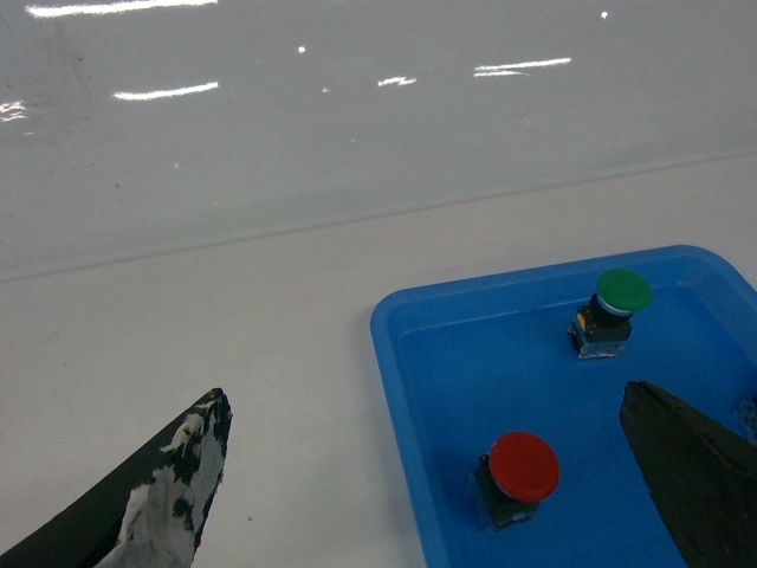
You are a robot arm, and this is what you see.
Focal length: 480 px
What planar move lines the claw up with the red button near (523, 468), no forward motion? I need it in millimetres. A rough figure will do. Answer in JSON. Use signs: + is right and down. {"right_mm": 65, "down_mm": 145}
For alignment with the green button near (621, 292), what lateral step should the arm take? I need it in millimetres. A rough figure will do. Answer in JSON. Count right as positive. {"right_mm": 161}
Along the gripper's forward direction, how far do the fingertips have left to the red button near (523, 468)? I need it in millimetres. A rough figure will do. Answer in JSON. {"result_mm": 103}
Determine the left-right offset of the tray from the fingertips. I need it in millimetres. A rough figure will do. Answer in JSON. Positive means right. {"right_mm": 60}
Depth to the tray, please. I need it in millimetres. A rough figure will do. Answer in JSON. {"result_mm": 383}
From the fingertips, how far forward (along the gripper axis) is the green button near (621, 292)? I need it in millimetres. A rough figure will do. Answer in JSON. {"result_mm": 223}
